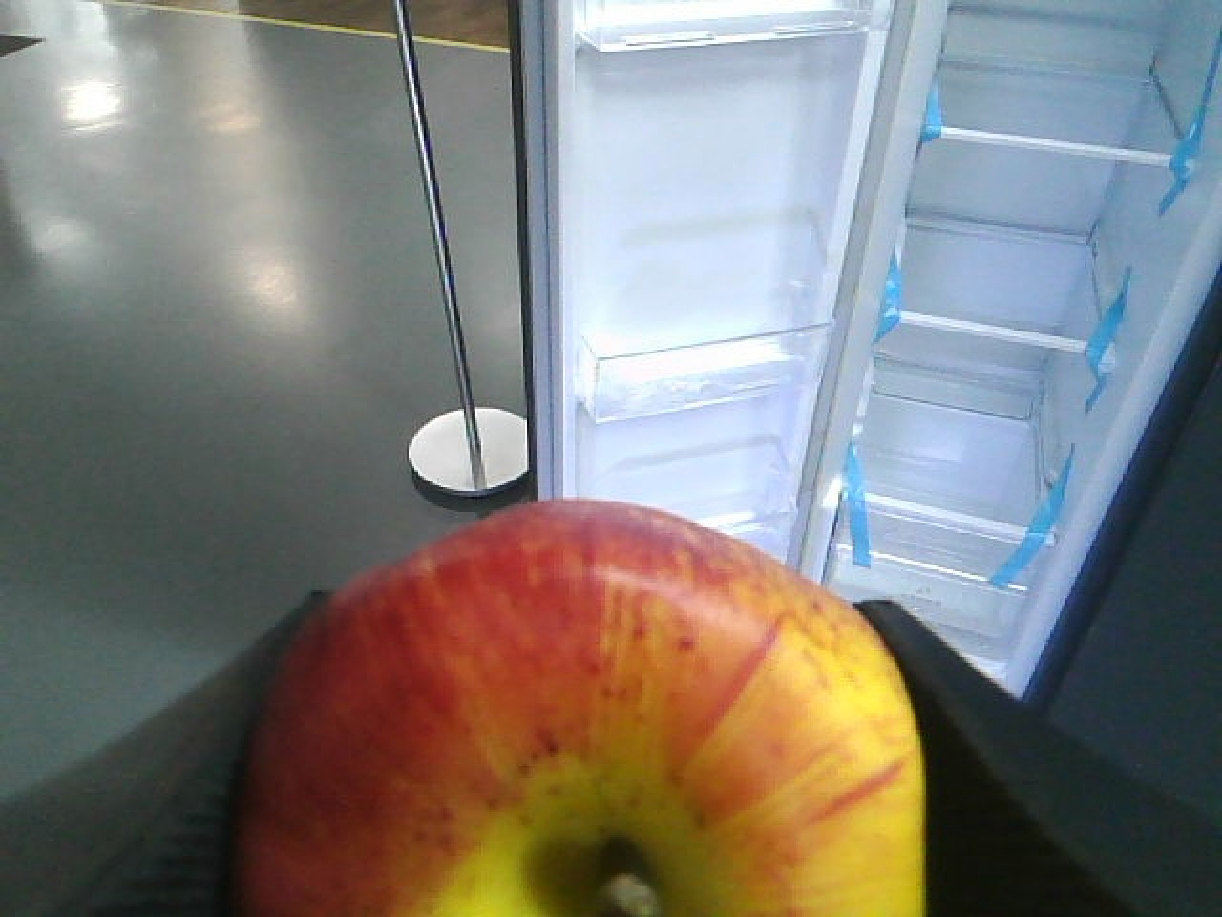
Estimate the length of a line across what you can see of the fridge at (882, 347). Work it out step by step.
Physical size ~ 74.1 cm
Edge pixels: (527, 347), (1188, 347)
Apparent size = 1188 - 527 = 661 px
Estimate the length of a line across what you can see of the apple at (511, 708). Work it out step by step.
Physical size ~ 6.2 cm
Edge pixels: (266, 708), (907, 708)
Apparent size = 907 - 266 = 641 px
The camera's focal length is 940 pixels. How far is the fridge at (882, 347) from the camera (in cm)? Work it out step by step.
Distance from the camera = focal length * physical size / apparent size = 940 * 74.1 / 661 = 105.4 cm
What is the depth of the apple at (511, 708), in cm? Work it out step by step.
Distance from the camera = focal length * physical size / apparent size = 940 * 6.2 / 641 = 9.1 cm
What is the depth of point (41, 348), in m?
2.343
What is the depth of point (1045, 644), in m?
1.380
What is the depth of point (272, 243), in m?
2.811
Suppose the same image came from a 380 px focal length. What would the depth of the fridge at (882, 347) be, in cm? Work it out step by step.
Distance from the camera = focal length * physical size / apparent size = 380 * 74.1 / 661 = 42.6 cm
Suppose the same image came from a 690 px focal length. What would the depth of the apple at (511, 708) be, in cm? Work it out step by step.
Distance from the camera = focal length * physical size / apparent size = 690 * 6.2 / 641 = 6.7 cm
